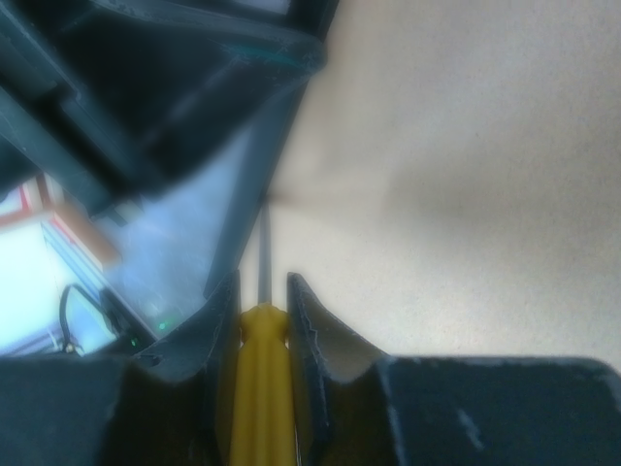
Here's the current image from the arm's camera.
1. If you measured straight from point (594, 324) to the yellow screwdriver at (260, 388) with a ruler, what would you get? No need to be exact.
about 5in
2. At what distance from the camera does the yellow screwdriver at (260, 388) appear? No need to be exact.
about 4in
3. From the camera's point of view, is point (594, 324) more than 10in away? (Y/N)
N
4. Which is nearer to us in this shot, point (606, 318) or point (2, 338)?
point (606, 318)
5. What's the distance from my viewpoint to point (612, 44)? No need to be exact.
about 5in
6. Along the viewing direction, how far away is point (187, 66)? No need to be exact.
about 5in
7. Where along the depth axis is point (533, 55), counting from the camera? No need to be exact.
about 6in
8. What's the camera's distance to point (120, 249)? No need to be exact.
about 18in
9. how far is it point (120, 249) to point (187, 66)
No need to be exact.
about 14in
